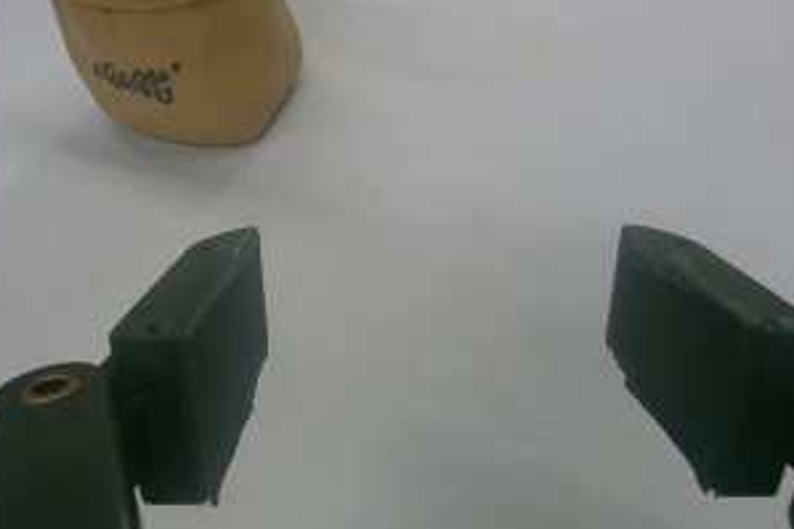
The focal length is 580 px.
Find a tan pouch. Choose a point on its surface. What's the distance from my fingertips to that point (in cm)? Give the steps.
Where the fingertips would meet: at (443, 304), depth ≈ 11.2 cm
Tan pouch: at (176, 25), depth ≈ 18.1 cm
Forward = object depth - fingertip depth = 18.1 - 11.2 = 6.9 cm
Right of the fingertips ≈ -7.8 cm
Down from the fingertips ≈ -8.4 cm
Straight-line distance = sqrt(forward^2 + right^2 + down^2) = sqrt(6.9^2 + (-7.8)^2 + (-8.4)^2) = 13.4 cm
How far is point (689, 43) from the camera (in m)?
0.242
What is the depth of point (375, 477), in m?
0.148
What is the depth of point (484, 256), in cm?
18.6
